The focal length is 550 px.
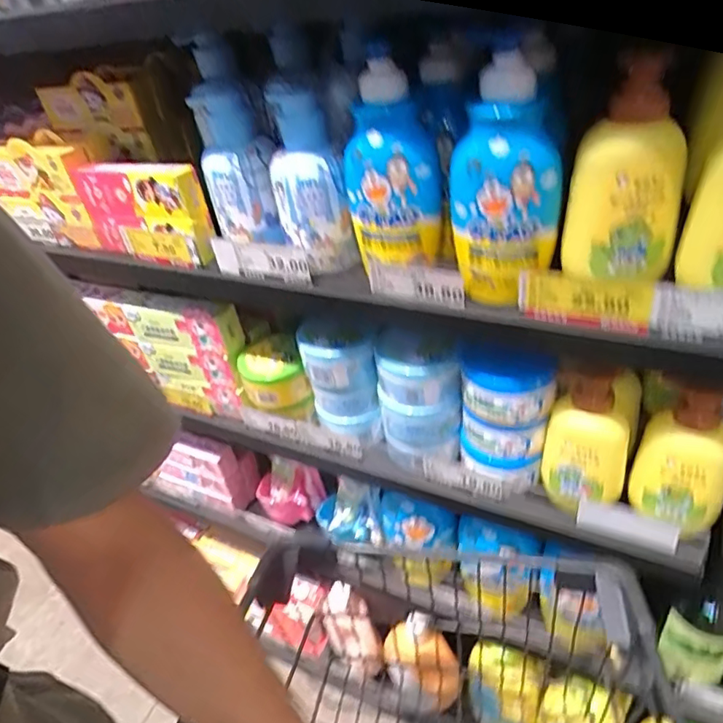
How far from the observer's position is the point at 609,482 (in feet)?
1.73

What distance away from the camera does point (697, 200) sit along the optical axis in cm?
38.6

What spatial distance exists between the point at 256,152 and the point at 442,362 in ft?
0.90

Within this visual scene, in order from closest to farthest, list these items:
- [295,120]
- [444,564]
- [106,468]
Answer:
[106,468], [295,120], [444,564]

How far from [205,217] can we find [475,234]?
0.30 m

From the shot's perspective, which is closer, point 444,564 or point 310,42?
point 310,42

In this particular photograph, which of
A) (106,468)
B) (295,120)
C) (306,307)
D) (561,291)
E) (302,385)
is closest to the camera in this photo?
(106,468)

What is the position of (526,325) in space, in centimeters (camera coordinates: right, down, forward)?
(13.5, -2.9, 44.7)

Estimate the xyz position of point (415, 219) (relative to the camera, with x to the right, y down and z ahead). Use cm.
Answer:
(4.6, -11.9, 45.9)

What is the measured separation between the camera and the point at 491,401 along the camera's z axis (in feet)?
1.72

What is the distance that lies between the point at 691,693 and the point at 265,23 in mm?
886

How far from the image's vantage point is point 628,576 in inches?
18.31

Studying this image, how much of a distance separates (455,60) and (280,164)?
0.17m

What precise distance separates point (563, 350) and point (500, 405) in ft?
0.32

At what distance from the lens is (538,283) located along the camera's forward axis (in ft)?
1.39

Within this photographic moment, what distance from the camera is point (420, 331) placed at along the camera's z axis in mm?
511

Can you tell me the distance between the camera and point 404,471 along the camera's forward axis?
64.8 centimetres

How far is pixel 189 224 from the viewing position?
0.57 metres

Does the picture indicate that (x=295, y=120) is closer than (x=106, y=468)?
No

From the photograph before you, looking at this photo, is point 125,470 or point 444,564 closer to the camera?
point 125,470

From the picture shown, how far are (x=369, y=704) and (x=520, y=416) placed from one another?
80.8 centimetres

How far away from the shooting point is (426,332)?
1.667 ft

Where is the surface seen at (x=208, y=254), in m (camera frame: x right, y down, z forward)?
(-0.161, -0.113, 0.578)
